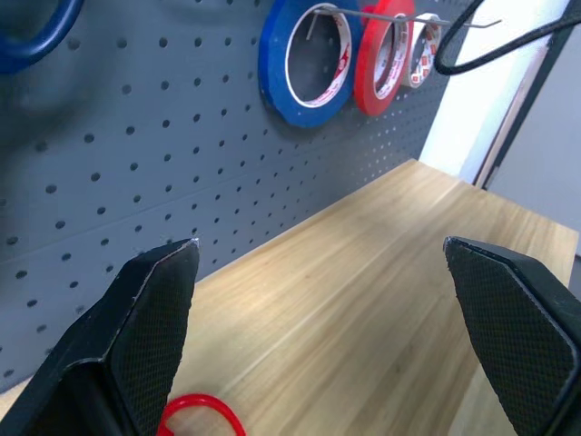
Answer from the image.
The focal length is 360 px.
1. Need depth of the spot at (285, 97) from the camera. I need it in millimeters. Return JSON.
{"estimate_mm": 279}
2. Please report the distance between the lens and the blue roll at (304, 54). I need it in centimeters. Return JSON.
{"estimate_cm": 29.1}
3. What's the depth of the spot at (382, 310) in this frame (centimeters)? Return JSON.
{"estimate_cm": 34.9}
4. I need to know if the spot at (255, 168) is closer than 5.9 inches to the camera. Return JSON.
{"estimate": false}
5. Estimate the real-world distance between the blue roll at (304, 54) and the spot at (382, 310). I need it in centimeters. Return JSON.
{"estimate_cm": 24.4}
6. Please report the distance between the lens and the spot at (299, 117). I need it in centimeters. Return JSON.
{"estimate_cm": 30.2}
